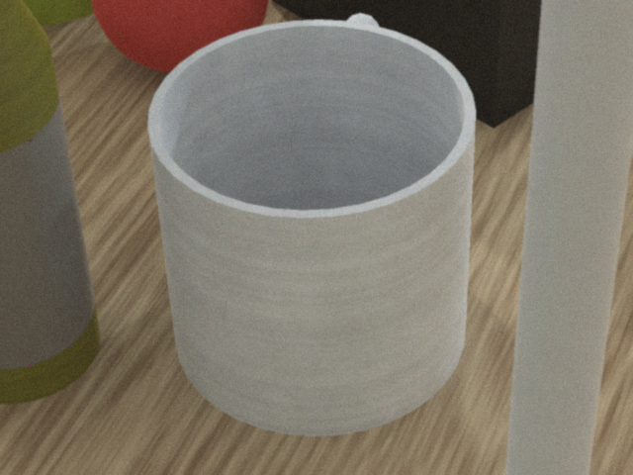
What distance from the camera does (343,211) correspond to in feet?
1.289

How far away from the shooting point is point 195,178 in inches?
18.42

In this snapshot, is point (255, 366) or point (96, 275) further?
point (96, 275)

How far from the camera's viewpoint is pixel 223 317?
16.78 inches

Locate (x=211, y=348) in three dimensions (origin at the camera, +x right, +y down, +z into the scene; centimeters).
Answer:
(-3.0, 3.2, 44.0)

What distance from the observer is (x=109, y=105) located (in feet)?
1.872

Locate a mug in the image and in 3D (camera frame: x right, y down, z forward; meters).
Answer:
[316,278], at (0.000, 0.011, 0.406)

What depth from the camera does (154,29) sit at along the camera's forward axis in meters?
0.548

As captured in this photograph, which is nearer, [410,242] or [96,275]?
[410,242]

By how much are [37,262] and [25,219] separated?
1.6 cm

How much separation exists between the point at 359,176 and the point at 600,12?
0.298 m

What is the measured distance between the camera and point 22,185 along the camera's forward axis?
411mm

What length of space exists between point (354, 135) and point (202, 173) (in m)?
0.050

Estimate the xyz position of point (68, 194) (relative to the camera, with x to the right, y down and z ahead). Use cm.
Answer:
(-6.9, -1.2, 43.2)

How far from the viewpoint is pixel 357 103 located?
18.62 inches

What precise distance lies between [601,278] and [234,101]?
9.95 inches

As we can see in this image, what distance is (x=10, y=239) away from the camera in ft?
1.376

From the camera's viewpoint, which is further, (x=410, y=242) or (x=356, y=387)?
(x=356, y=387)
